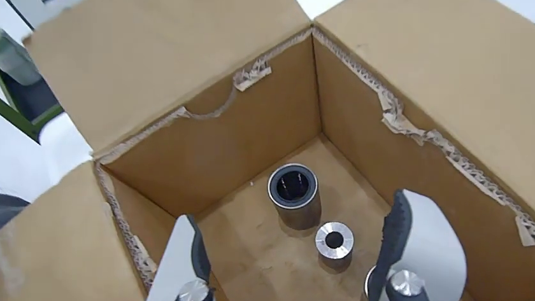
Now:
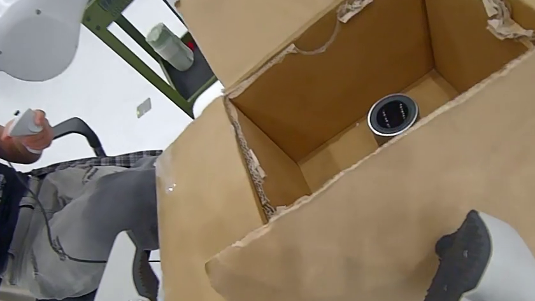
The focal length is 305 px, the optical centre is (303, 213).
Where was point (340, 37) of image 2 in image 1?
[236, 103]
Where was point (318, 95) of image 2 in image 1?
[210, 158]
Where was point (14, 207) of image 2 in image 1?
out of view
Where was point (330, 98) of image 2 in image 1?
[223, 161]
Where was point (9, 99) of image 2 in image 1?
out of view
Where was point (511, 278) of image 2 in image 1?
moved
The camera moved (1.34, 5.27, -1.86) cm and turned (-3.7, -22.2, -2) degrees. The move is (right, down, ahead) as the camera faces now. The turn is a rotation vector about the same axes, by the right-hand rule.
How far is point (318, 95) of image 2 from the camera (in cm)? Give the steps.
In image 1: (210, 158)
Lens distortion: small
With the camera's turn undone = (210, 158) rotated by (3.7, 22.2, 2) degrees = (333, 139)
Shift in y = 139 - 95 = 44 px
Pixels from centre = 139 - 213 = -74 px
Depth = (focal length * move down - pixels from centre * move ahead) / shift = (305 * 5.27 - (-74) * (-1.86)) / 44 = (1607.35 - 137.64) / 44 = 1469.71 / 44 = 33.4 cm
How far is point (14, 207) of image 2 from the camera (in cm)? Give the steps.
In image 1: out of view, so can't triangulate
Depth by eye ≈ 62.2 cm
